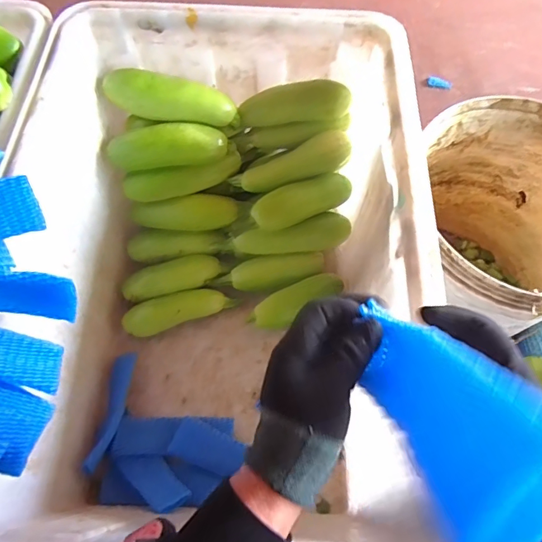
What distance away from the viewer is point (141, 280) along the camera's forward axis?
0.79 metres

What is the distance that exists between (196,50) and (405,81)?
322 millimetres

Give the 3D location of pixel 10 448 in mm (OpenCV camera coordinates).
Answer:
(-222, 151, 378)

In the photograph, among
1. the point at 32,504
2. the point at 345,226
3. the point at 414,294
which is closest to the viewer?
the point at 414,294

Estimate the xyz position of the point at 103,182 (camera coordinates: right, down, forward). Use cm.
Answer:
(-27.4, -14.5, 72.7)

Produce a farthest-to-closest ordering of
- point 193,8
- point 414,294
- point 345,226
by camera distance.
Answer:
point 345,226, point 193,8, point 414,294

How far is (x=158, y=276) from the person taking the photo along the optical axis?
79.9cm

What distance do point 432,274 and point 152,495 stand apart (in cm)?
49.3

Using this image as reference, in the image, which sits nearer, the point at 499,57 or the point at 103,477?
the point at 103,477

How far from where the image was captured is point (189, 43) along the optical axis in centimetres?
67.3

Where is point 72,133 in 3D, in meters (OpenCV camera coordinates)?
(-0.286, -0.198, 0.642)

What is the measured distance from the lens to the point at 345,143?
706 millimetres

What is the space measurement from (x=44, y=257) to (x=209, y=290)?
0.29 m

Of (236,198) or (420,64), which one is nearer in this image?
(236,198)

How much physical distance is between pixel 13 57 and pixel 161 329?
1.494 ft

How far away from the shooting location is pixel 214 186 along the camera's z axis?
787 mm

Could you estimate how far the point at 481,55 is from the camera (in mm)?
1137

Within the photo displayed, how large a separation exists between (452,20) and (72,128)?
41.27 inches

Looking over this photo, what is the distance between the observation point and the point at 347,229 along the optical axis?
79.8cm

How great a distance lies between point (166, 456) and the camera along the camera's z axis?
2.251 feet

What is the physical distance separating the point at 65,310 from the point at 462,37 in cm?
119.3

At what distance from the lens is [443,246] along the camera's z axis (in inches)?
20.17

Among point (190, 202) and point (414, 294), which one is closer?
point (414, 294)
